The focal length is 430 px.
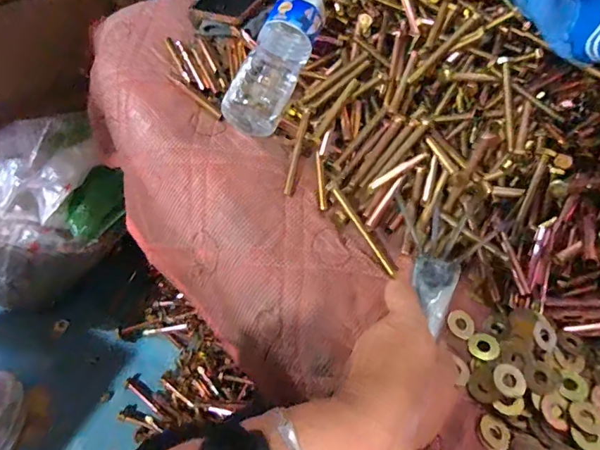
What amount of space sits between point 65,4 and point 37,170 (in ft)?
0.939

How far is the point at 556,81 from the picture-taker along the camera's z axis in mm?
481

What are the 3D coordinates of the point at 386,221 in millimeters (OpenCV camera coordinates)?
(86, -4, 433)

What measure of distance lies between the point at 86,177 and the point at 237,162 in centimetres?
39.2

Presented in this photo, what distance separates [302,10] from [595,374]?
1.459 ft

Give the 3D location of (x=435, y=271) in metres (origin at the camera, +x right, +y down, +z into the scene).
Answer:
(0.110, 0.037, 0.359)

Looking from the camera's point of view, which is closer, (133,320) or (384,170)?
(384,170)

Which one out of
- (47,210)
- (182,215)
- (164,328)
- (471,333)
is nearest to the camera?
(471,333)

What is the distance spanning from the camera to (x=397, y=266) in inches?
16.28

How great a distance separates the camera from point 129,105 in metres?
0.465

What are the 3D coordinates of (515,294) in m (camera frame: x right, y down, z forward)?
(0.195, 0.062, 0.406)

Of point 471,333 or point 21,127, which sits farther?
point 21,127

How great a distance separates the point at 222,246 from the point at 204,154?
0.099 metres

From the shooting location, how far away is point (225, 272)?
417 millimetres

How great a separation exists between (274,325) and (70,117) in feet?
1.941

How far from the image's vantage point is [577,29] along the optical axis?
0.434m

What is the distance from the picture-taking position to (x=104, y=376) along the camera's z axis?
78.4 centimetres

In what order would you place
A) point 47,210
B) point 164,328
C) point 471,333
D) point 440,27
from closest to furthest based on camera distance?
point 471,333, point 440,27, point 47,210, point 164,328

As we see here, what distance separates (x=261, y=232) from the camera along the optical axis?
0.409 metres

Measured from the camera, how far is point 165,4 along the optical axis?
0.540 meters

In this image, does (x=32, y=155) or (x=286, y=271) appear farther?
(x=32, y=155)

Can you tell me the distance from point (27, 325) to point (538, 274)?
83.7cm

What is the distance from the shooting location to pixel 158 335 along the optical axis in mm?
807
